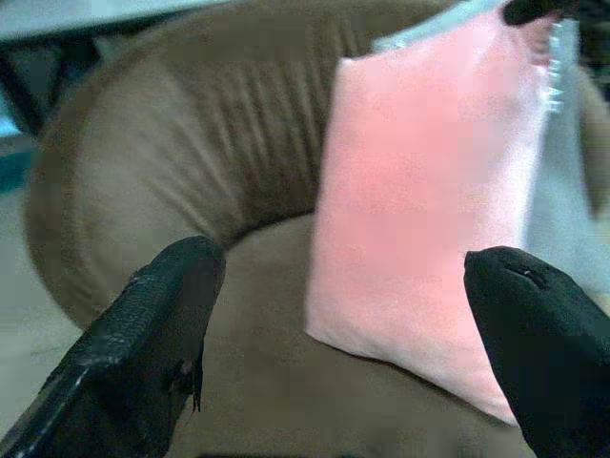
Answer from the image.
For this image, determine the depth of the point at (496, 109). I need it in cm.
About 39.5 cm.
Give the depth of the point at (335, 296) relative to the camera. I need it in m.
About 0.491 m.
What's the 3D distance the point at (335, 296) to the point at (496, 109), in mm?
About 276 mm.
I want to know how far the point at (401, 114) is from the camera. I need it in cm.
About 44.0 cm.
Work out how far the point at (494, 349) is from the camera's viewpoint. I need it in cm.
About 9.0 cm.
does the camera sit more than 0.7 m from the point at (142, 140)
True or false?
False.
